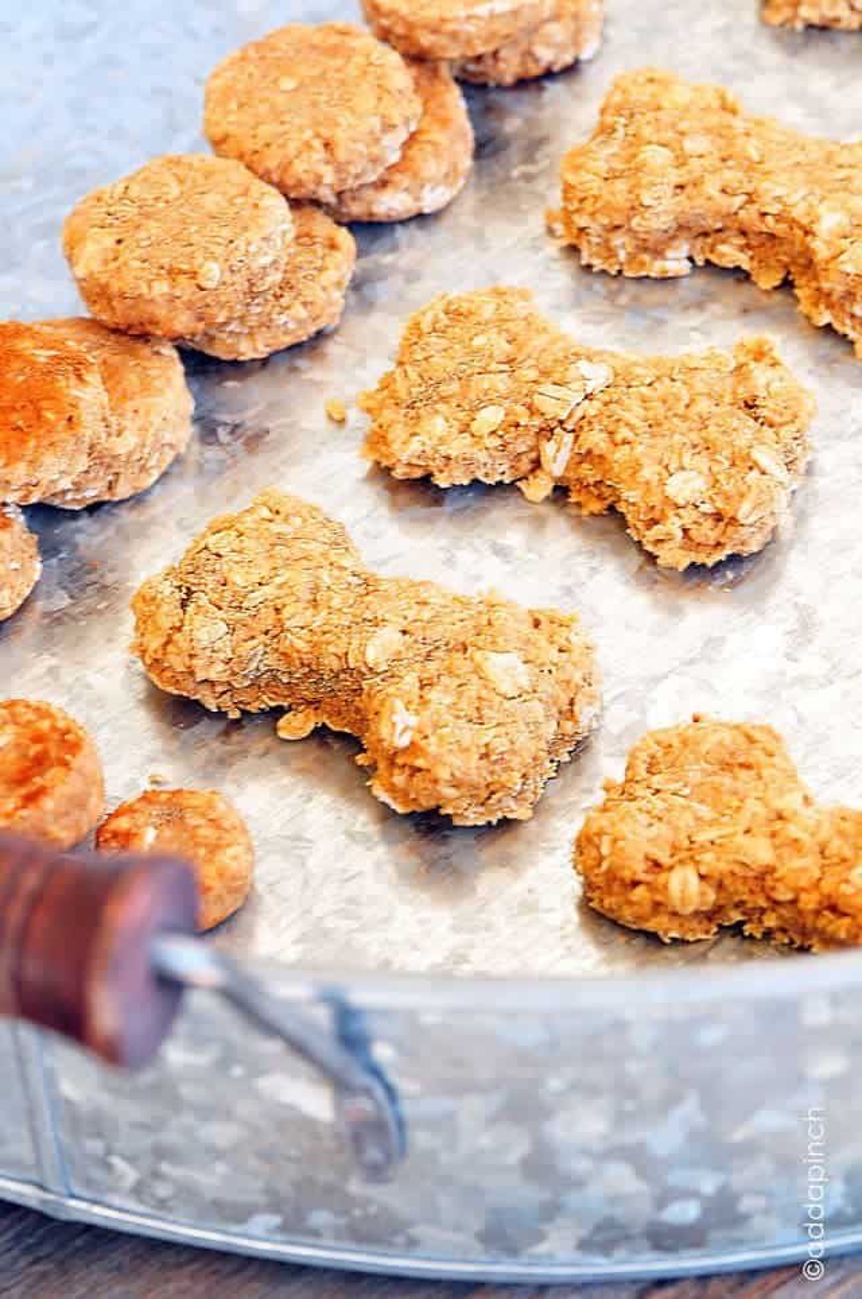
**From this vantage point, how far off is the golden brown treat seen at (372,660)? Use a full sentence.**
The estimated depth of the golden brown treat seen at (372,660) from the camera is 46.9 cm.

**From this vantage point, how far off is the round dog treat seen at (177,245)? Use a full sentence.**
The estimated depth of the round dog treat seen at (177,245) from the camera is 51.3 cm.

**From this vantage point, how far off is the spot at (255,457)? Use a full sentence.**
The estimated depth of the spot at (255,457) from the camera is 52.7 cm.

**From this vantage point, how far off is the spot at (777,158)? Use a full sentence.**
The estimated depth of the spot at (777,158) from the camera is 54.3 cm.

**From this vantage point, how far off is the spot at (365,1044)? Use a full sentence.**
The estimated depth of the spot at (365,1044) from the camera is 37.5 cm.

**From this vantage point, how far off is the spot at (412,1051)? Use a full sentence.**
The estimated depth of the spot at (412,1051) from the camera is 37.7 cm.

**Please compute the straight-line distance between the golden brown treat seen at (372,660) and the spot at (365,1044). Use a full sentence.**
From the golden brown treat seen at (372,660) to the spot at (365,1044) it is 10.6 cm.

